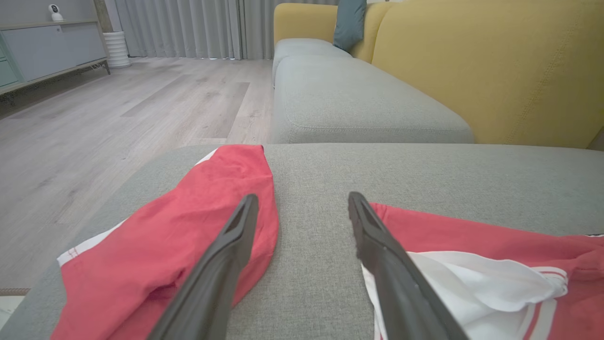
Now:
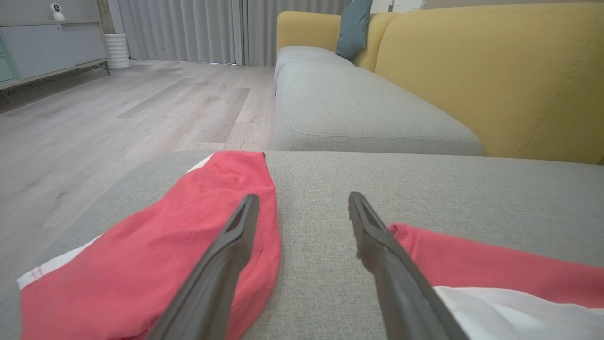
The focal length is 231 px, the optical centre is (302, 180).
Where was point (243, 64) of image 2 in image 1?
[242, 58]
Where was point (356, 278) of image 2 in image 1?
[342, 248]
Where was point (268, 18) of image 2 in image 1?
[265, 11]
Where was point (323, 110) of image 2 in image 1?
[319, 104]
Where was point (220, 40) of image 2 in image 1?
[218, 35]
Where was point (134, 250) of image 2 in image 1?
[159, 226]
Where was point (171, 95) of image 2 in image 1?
[171, 92]
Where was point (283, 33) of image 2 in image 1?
[280, 25]
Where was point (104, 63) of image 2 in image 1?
[104, 62]
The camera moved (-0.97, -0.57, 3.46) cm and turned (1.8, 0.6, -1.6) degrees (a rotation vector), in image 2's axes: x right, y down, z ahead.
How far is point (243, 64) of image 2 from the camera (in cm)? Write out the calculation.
Same point in image 1: (242, 58)
Lens distortion: small
Corrected for the turn = (242, 58) rotated by (-1.8, -0.6, 1.6) degrees = (244, 65)
Disparity in x = 244 - 243 = 1 px, too small to triangulate
Estimated depth ≈ 329.9 cm
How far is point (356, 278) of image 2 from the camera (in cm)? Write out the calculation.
Same point in image 1: (342, 248)
Lens distortion: small
Corrected for the turn = (342, 248) rotated by (-1.8, -0.6, 1.6) degrees = (338, 257)
Disparity in y = 257 - 278 = -21 px
Pixels from centre = 257 - 180 = 77 px
Depth = (focal length · move down - pixels from centre · move ahead) / disparity = (231 · (-0.57) - 77 · 3.46) / (-21) = (-131.67 - 266.42) / (-21) = -398.09 / (-21) = 19.0 cm
